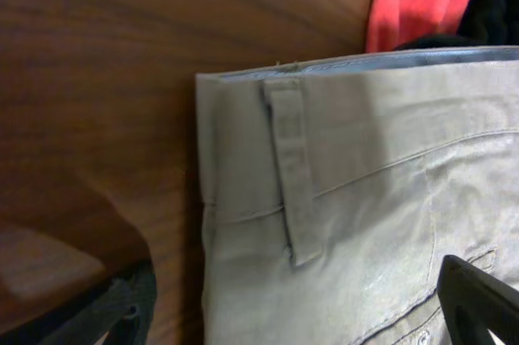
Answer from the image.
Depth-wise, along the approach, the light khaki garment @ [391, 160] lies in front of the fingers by 33 mm.
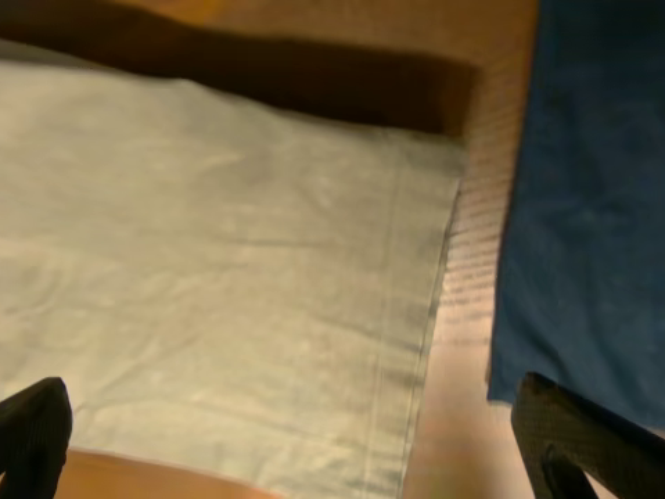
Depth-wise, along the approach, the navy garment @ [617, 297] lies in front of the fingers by 74 mm.
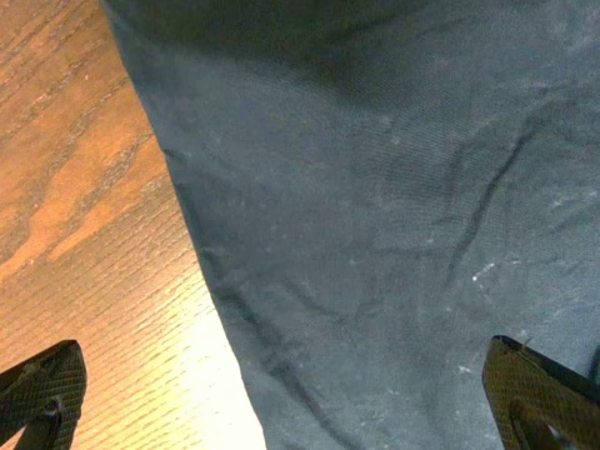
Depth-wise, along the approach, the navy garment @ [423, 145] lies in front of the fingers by 96 mm.
